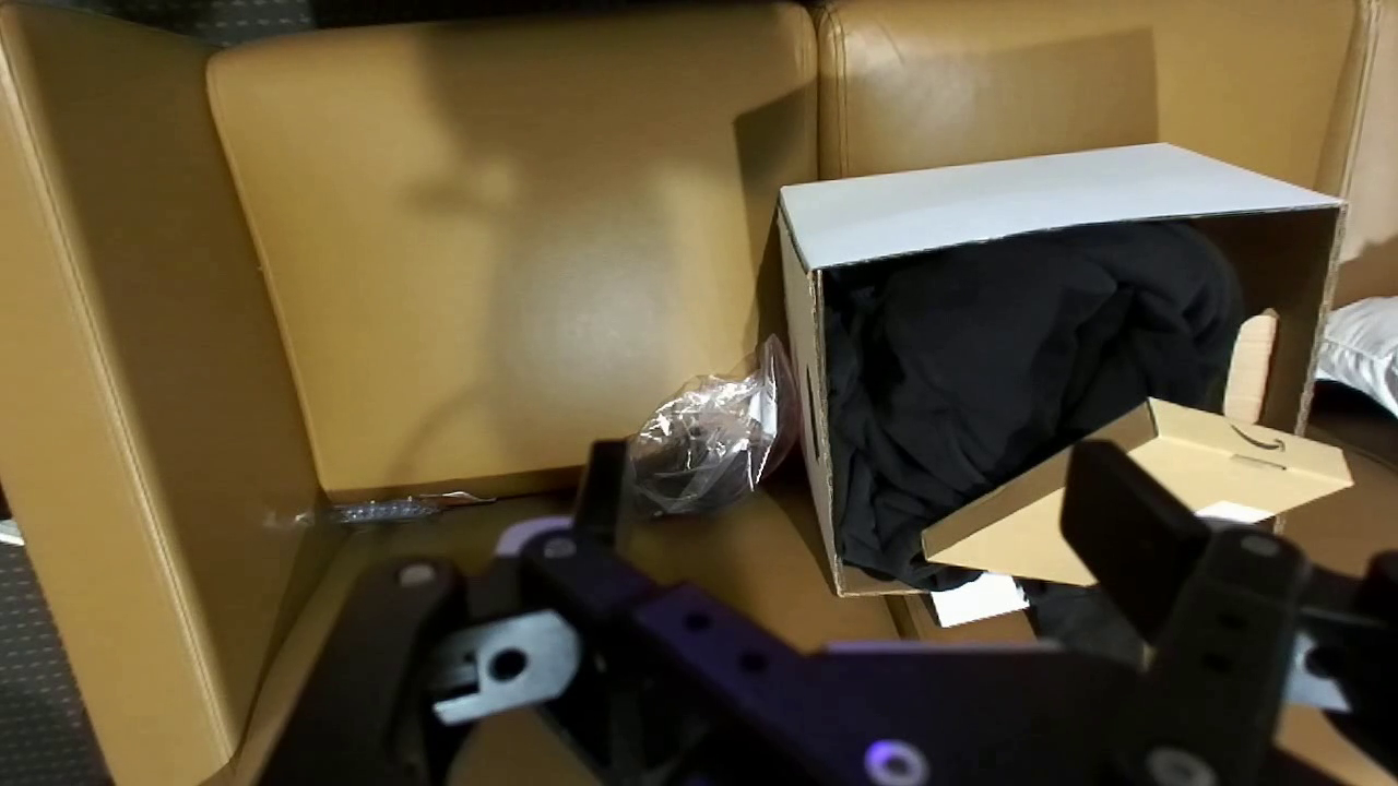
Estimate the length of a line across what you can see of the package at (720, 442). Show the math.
Real size: about 13.8 cm
Edges: (688, 383), (748, 493)
Size in pixels = sqrt((748 - 688)^2 + (493 - 383)^2) = 125 px
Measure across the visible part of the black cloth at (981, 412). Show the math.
Real size: about 32.0 cm
Edges: (830, 435), (1222, 376)
Size in pixels = sqrt((1222 - 830)^2 + (435 - 376)^2) = 396 px
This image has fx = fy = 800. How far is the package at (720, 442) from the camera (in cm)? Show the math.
Distance = focal length * real size / size in pixels = 800 * 13.8 / 125 = 88.3 cm
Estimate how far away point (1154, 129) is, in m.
0.838
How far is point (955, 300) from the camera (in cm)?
57.0
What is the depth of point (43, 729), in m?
1.380
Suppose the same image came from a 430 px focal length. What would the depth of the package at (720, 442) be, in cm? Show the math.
Distance = focal length * real size / size in pixels = 430 * 13.8 / 125 = 47.5 cm
